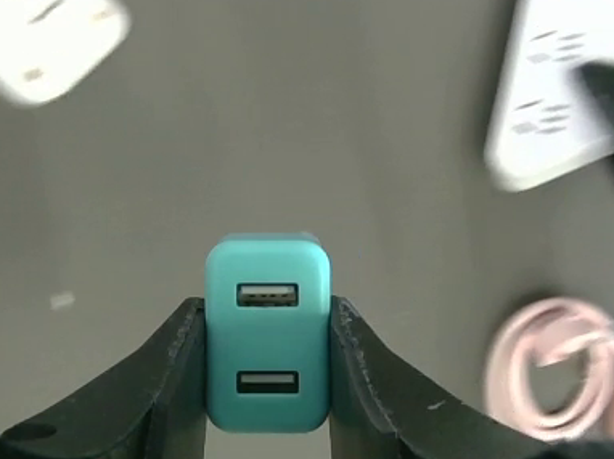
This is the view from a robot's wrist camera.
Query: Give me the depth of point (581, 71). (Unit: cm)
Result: Approximately 34.1 centimetres.
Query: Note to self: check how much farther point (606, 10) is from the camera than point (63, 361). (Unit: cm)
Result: Approximately 8.4 centimetres.
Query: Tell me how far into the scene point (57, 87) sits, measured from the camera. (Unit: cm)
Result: Approximately 24.3 centimetres.
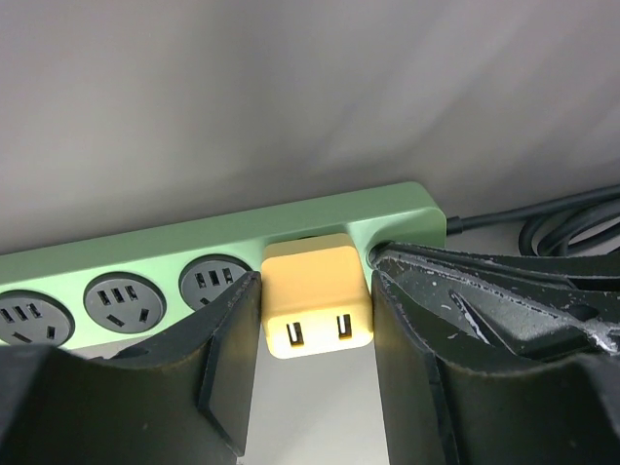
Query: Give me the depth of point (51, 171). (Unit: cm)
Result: Approximately 18.5 centimetres.
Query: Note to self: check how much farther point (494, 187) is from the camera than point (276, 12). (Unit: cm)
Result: Approximately 4.2 centimetres.
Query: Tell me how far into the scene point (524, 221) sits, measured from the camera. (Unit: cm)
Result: Approximately 21.8 centimetres.
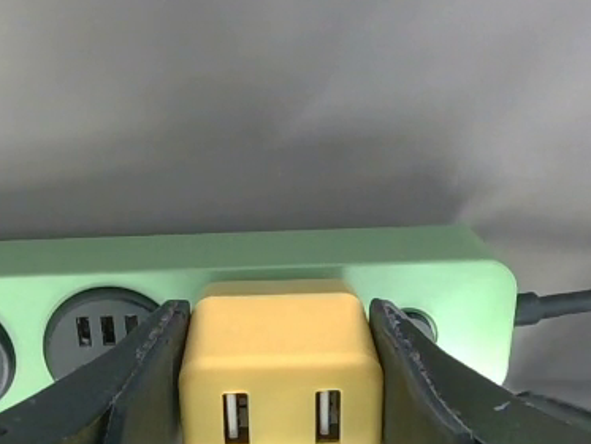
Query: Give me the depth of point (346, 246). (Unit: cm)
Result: Approximately 17.6 centimetres.
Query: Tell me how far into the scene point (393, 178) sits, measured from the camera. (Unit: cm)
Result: Approximately 20.8 centimetres.
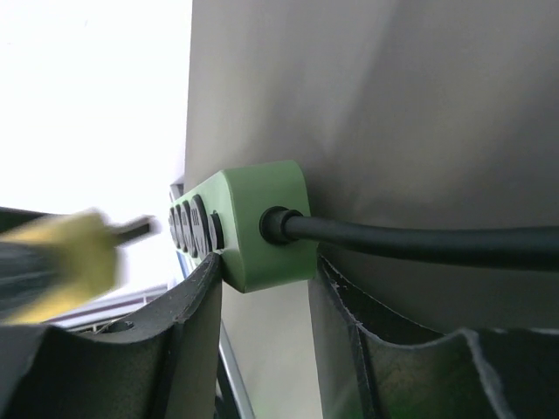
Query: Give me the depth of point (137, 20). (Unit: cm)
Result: Approximately 31.2 centimetres.
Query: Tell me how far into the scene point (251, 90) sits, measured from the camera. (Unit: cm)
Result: Approximately 18.6 centimetres.
